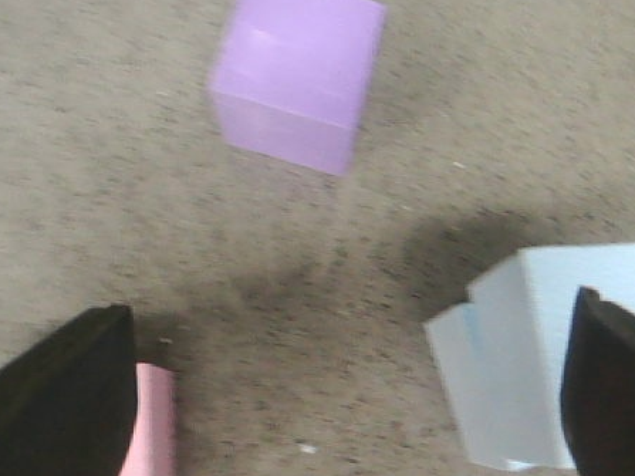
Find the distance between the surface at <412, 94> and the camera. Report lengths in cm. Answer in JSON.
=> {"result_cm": 34.3}
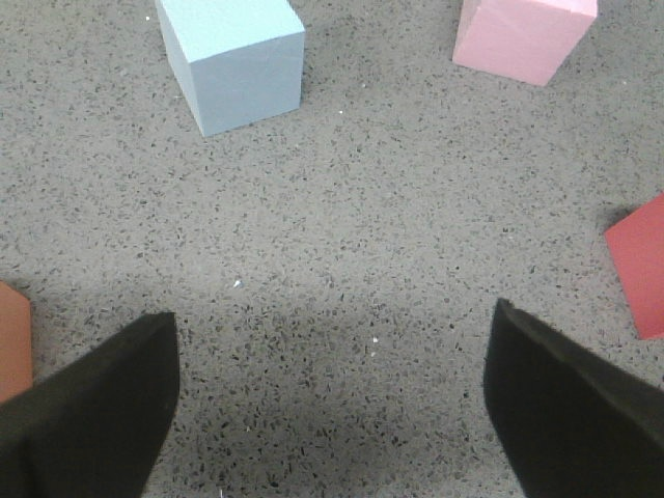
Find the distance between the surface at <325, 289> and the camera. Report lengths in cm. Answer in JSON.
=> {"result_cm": 26.0}
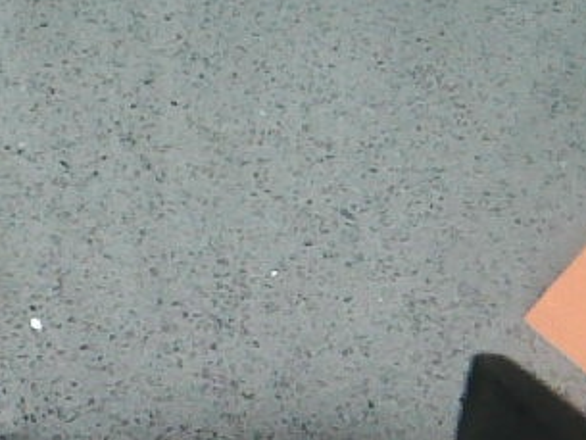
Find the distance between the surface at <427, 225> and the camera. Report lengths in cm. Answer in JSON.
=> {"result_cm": 35.3}
